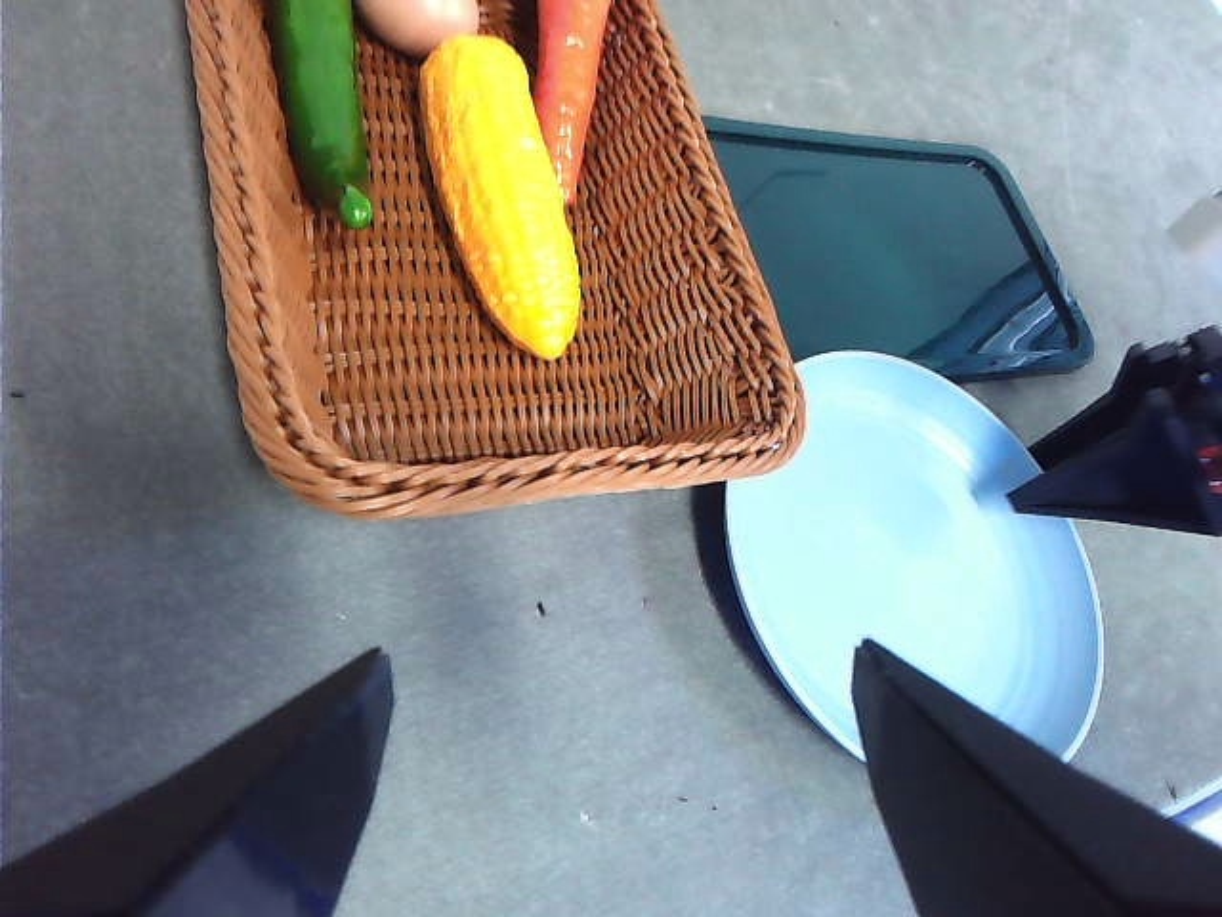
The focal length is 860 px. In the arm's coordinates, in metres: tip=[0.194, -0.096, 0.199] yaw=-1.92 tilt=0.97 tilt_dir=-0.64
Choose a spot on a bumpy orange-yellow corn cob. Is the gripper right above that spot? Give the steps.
Bumpy orange-yellow corn cob: pixel (501, 188)
Where the gripper would land: (401, 848)
Error right in the image ≈ -0.004 m
Error up in the image ≈ 0.216 m
Image right, in the arm's axes = (cos(yaw), sin(yaw)) = (cos(-1.92), sin(-1.92)) = (-0.342, -0.940)
Image up, in the arm's axes = (-sin(yaw), cos(yaw)) = (0.940, -0.342)
Move = error right * image right + error up * image up = -0.004 * (-0.342, -0.940) + 0.216 * (0.940, -0.342) = (0.204, -0.070) m
Goal = tip + move = (0.194, -0.096) + (0.204, -0.070) = (0.398, -0.166) m
Length of the move = sqrt(0.204^2 + (-0.070)^2) = 0.216 m
Lined up (within 0.02 m)? 0.216 >= 0.02, so no
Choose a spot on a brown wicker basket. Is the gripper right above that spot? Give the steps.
Brown wicker basket: pixel (705, 325)
Where the gripper would land: (401, 848)
Error right in the image ≈ 0.087 m
Error up in the image ≈ 0.190 m
Image right, in the arm's axes = (cos(yaw), sin(yaw)) = (cos(-1.92), sin(-1.92)) = (-0.342, -0.940)
Image up, in the arm's axes = (-sin(yaw), cos(yaw)) = (0.940, -0.342)
Move = error right * image right + error up * image up = 0.087 * (-0.342, -0.940) + 0.190 * (0.940, -0.342) = (0.149, -0.147) m
Goal = tip + move = (0.194, -0.096) + (0.149, -0.147) = (0.343, -0.243) m
Length of the move = sqrt(0.149^2 + (-0.147)^2) = 0.209 m
Lined up (within 0.02 m)? 0.209 >= 0.02, so no
